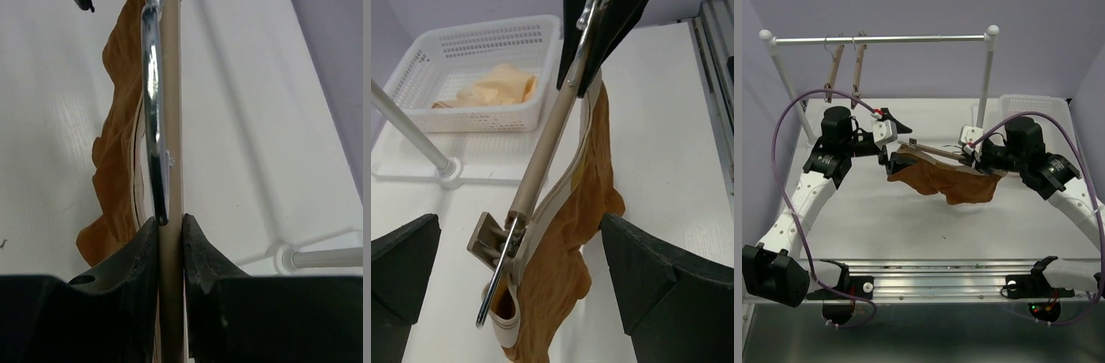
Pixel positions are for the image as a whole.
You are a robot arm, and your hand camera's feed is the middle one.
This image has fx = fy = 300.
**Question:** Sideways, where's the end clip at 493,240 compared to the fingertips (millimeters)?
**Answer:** left 14 millimeters

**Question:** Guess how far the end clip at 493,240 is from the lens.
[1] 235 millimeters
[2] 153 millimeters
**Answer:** [2] 153 millimeters

